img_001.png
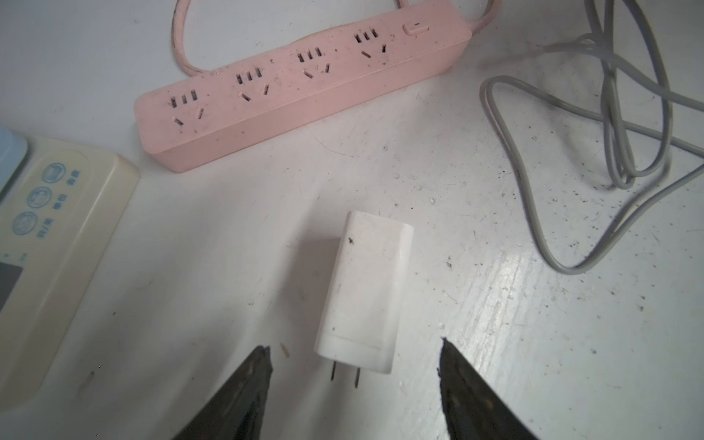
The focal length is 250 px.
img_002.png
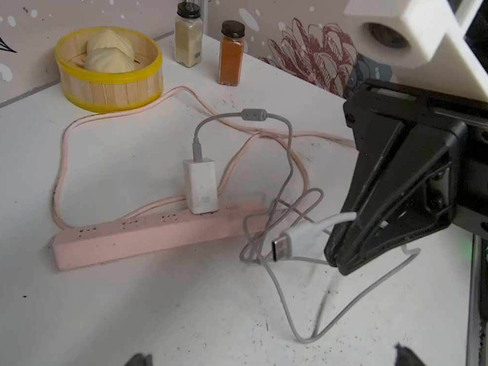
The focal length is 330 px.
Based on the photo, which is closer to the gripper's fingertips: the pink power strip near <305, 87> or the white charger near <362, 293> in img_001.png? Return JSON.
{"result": "white charger"}
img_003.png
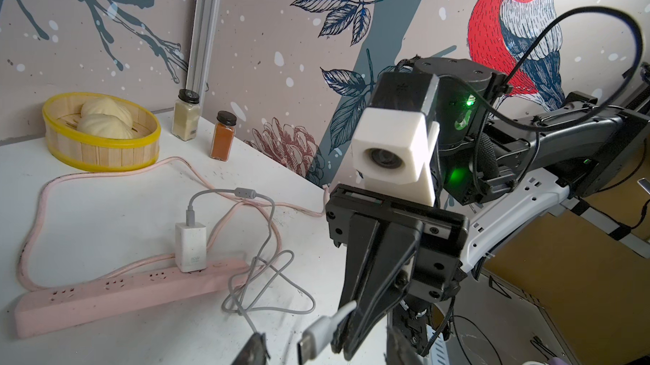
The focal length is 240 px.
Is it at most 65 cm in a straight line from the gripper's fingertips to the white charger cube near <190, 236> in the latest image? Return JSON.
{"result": true}
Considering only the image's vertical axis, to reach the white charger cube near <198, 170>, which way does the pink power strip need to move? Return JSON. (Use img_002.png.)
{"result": "up"}
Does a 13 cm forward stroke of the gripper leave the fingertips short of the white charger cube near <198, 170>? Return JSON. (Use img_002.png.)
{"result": true}
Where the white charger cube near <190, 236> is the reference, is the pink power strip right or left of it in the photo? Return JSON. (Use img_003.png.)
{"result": "left"}
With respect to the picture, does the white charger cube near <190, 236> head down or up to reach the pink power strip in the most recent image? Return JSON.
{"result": "down"}
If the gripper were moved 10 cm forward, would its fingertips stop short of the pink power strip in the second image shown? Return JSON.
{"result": true}
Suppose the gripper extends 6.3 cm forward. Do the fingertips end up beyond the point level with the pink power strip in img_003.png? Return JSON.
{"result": false}
